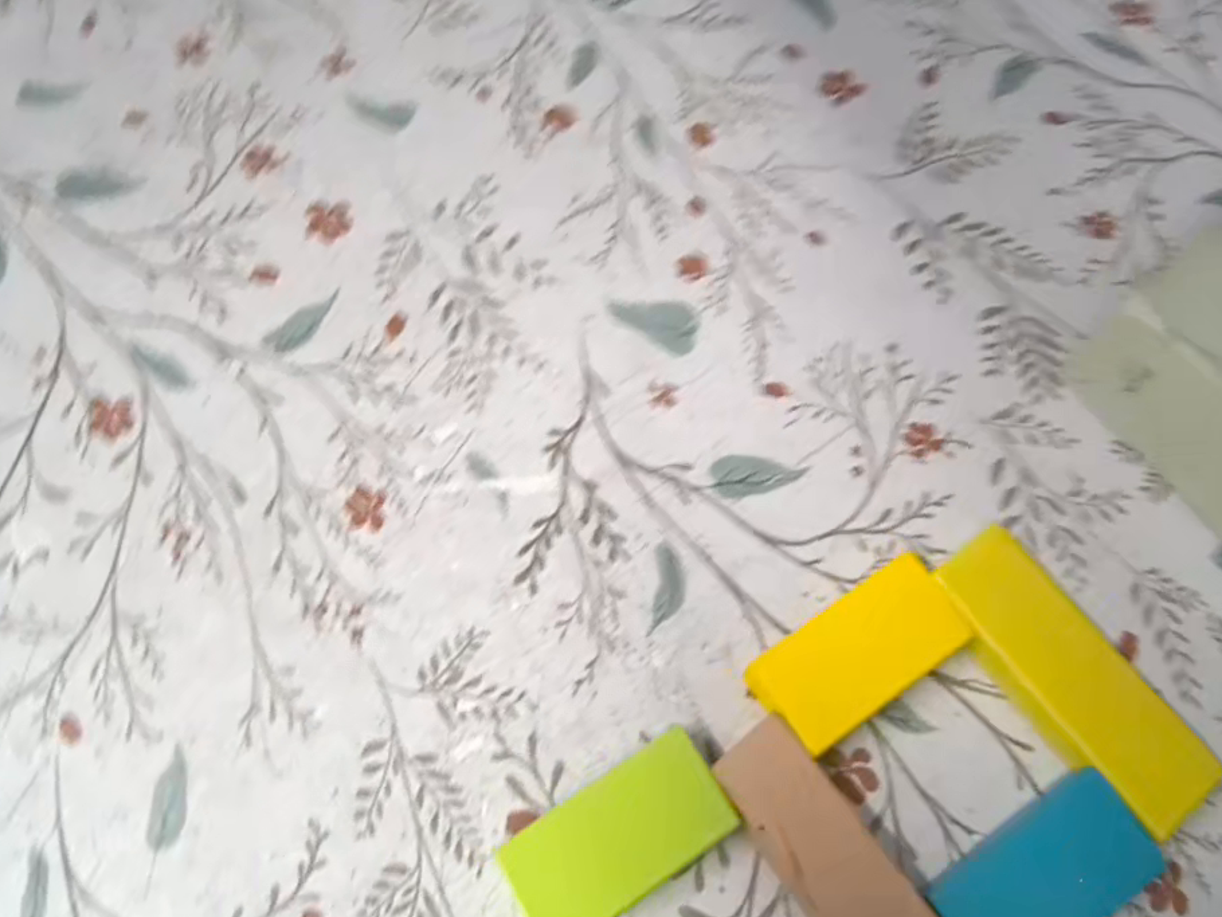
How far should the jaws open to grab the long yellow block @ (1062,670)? 1.3 inches.
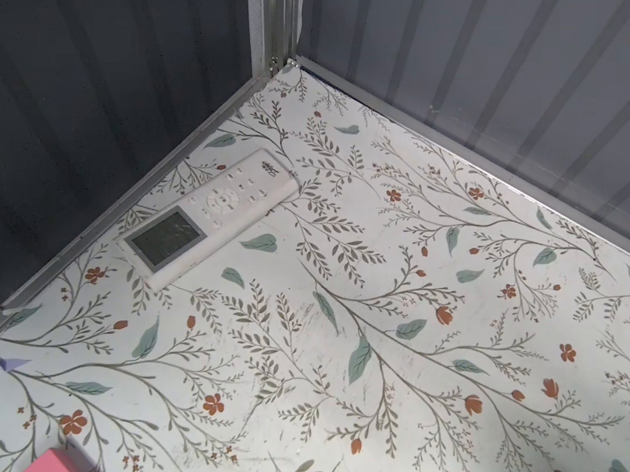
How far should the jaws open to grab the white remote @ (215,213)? 2.1 inches.
